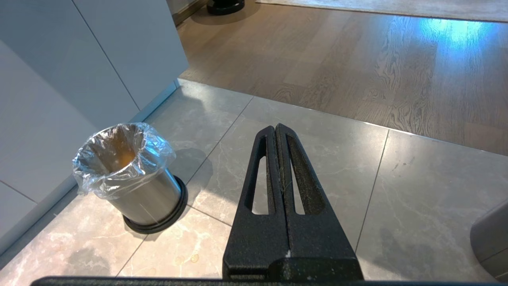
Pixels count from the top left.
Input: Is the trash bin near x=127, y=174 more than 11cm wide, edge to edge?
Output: Yep
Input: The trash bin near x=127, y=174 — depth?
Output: The depth is 62.4cm.
